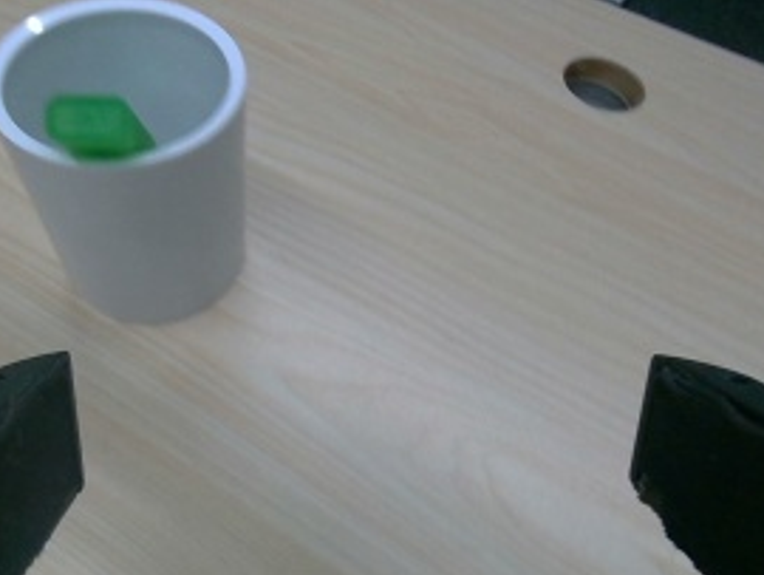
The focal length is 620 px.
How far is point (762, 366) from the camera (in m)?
0.28
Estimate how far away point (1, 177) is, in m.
0.30
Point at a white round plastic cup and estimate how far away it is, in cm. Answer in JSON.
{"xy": [142, 213], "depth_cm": 20.4}
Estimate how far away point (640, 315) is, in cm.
28.7
